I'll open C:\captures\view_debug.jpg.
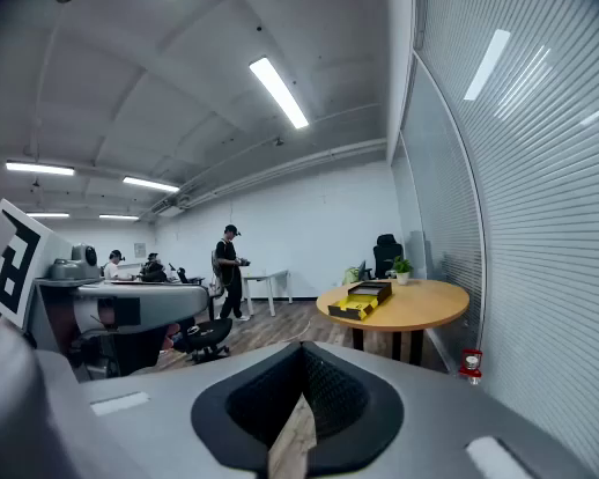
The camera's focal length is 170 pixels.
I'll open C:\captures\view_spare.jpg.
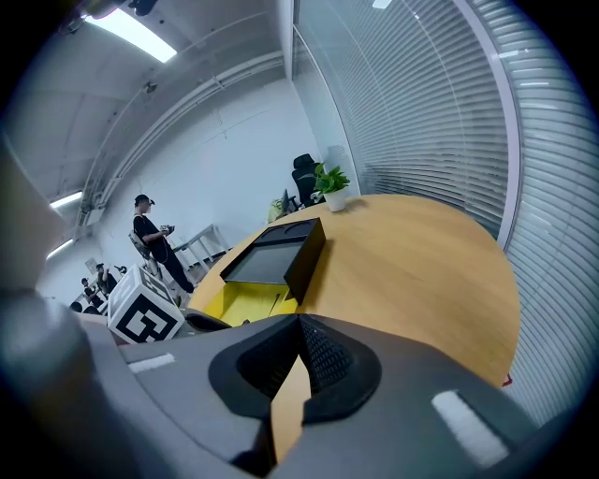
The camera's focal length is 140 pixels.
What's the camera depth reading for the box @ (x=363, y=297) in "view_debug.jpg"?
0.97m.
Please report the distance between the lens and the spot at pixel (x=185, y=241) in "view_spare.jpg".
1.82m.
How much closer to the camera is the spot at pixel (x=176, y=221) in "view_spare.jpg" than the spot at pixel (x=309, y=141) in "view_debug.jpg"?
0.84m.
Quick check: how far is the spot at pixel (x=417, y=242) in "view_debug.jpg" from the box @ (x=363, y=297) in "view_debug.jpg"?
1.50m.
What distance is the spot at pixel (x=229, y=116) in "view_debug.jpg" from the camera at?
2.66m.
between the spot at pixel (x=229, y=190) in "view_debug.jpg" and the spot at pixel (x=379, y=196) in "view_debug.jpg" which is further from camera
The spot at pixel (x=229, y=190) in "view_debug.jpg".
